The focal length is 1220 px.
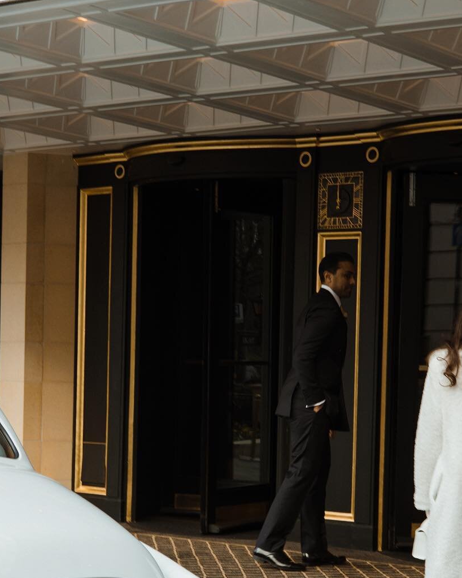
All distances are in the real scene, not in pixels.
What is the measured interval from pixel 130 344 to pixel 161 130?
2.00 metres

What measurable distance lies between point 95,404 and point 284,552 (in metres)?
3.24

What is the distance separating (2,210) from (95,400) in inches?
86.0

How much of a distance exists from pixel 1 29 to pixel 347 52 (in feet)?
7.09

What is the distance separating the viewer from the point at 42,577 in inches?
161

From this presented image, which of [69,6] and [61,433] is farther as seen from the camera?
[61,433]

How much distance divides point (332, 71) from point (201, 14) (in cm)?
124

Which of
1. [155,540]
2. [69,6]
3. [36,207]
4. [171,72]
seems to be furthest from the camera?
[36,207]

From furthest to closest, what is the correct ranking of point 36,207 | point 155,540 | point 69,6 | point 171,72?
point 36,207, point 155,540, point 171,72, point 69,6

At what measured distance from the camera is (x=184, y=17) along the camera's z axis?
685 cm

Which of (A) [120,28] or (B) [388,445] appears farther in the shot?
(B) [388,445]

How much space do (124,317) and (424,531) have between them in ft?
17.2

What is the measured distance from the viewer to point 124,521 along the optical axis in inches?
423

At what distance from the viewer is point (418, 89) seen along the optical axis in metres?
8.56

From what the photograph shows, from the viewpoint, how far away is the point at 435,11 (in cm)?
637

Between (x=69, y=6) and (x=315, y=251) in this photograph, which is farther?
(x=315, y=251)

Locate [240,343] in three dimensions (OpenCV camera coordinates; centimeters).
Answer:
(8, 47, 1041)

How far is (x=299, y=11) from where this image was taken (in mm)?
6458

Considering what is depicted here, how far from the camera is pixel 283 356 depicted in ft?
33.1

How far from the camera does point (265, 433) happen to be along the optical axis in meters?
10.4

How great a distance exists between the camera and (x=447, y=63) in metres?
7.40

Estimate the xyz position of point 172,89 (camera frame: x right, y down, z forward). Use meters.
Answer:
(-0.40, -1.37, 8.44)

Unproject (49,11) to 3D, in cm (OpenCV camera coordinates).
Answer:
(-98, -150, 665)
